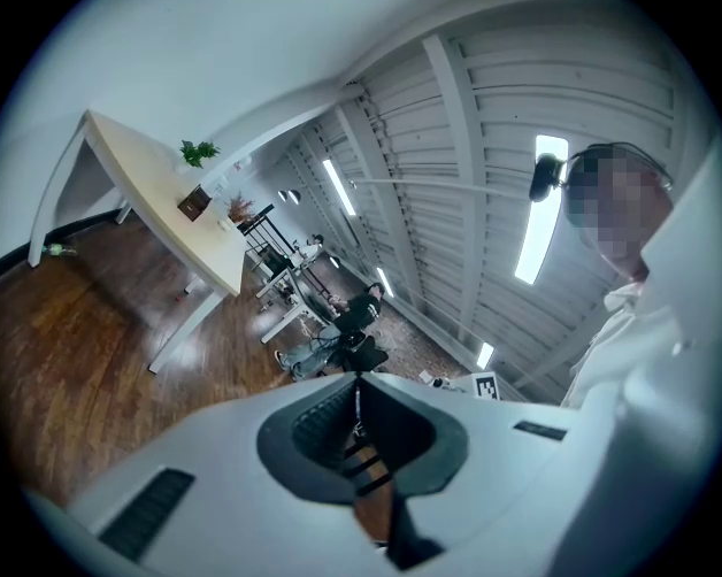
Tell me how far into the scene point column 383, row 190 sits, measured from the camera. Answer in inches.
99.4 in

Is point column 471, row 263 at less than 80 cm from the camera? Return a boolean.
false

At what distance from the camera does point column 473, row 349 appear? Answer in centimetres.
357.5 cm

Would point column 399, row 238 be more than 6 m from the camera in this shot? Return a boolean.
false

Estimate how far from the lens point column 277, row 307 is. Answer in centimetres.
302.6 cm

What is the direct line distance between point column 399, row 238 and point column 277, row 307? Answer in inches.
103.4 in

